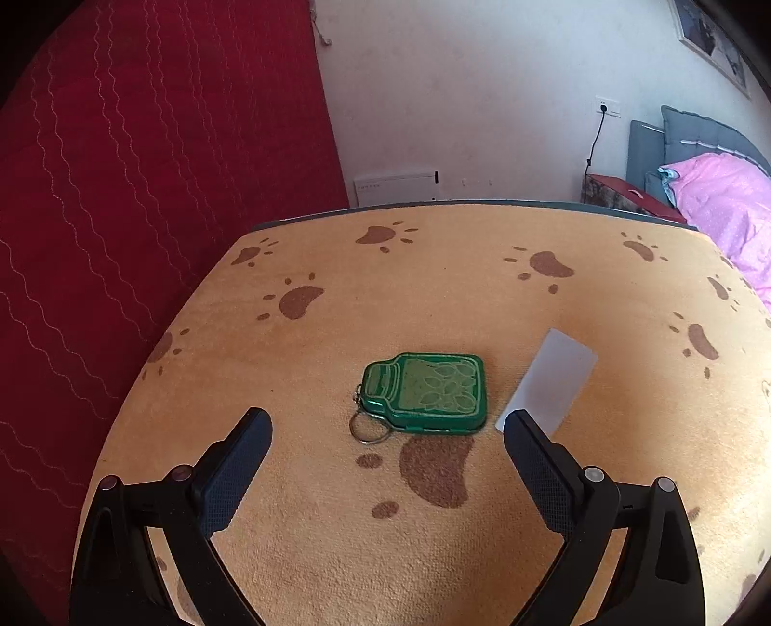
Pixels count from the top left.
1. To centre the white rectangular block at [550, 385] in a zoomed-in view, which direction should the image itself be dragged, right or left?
left
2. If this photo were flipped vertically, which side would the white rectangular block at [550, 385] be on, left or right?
right
